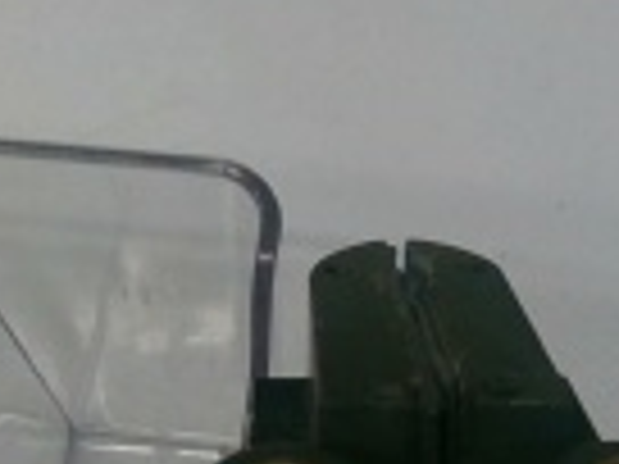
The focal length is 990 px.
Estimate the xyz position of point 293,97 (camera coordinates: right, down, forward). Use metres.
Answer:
(-0.004, -0.032, 0.240)

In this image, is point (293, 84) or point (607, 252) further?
point (293, 84)

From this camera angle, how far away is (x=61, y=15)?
9.92 inches

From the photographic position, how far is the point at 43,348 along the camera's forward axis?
20.8cm

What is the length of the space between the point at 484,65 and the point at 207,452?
0.12 m

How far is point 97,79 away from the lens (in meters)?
0.24

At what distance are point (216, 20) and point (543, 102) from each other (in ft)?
0.28

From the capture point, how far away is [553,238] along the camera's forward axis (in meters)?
0.22

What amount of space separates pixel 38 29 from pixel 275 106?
0.211 ft

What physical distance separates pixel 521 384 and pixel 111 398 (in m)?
0.14

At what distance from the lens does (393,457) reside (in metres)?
0.08

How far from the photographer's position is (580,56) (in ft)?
0.81

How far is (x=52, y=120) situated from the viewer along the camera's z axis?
0.776 ft

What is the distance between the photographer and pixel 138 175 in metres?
0.23

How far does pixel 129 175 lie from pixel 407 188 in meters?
0.06

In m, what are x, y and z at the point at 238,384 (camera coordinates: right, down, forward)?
(-0.014, 0.031, 0.202)

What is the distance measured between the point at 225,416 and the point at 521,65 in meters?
0.11

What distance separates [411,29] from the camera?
0.25 metres

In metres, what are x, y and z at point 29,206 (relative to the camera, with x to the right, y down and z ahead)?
(-0.064, -0.006, 0.225)
